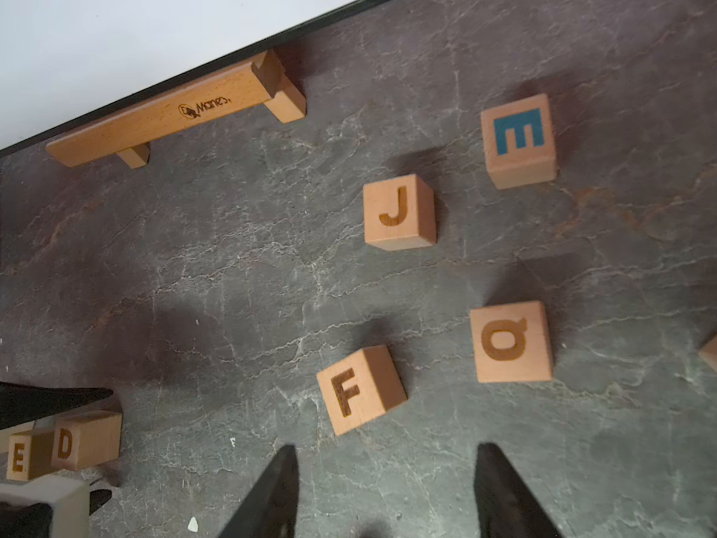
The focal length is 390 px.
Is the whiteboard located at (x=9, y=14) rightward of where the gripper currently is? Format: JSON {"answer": false}
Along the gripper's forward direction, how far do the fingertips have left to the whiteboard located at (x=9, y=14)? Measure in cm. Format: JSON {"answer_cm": 18.9}
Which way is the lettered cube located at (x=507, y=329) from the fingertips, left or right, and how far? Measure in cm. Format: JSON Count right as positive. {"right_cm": 5.1}
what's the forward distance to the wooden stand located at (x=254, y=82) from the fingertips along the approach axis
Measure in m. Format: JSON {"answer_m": 0.161}
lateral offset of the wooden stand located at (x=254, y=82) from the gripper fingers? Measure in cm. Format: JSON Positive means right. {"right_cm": -7.0}
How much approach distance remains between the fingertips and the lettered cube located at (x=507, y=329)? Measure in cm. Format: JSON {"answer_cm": 7.1}
